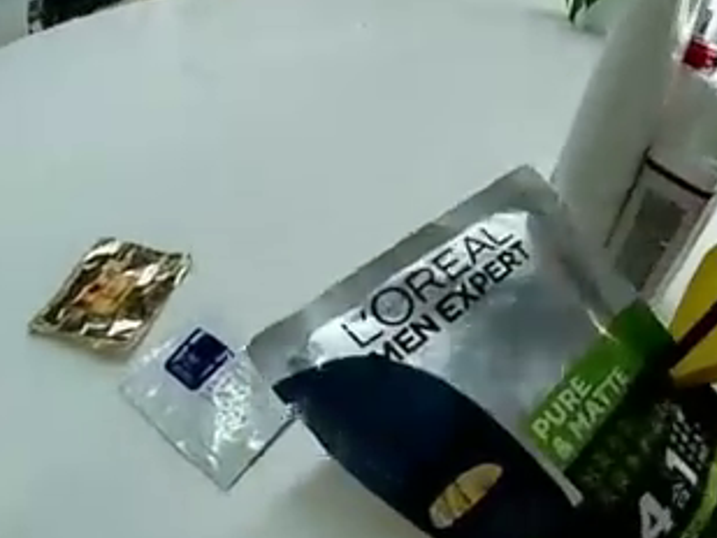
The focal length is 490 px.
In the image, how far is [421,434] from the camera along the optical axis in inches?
4.61

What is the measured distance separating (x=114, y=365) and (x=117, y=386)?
0.010 metres

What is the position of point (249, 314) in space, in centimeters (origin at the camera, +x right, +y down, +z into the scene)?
(-4.5, 1.7, 19.6)

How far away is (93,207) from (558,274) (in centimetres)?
24.8

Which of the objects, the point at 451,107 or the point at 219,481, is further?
the point at 451,107

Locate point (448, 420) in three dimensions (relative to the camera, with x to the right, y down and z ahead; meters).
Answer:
(0.022, 0.039, 0.120)

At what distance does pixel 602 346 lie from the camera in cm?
13.7

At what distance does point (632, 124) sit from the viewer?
5.66 inches

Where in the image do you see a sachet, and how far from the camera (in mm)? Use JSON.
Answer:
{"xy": [546, 404], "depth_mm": 126}

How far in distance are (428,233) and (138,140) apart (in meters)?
0.261

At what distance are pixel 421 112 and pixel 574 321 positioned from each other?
0.267 meters

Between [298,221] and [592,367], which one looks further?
[298,221]

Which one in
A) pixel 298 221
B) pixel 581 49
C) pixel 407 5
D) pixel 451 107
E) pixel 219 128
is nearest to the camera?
pixel 298 221

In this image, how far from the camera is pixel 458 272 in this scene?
0.145 m

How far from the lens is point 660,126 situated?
14.5 cm

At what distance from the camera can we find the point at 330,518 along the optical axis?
133mm

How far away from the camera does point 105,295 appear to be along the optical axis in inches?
7.92

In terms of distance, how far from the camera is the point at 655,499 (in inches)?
4.54
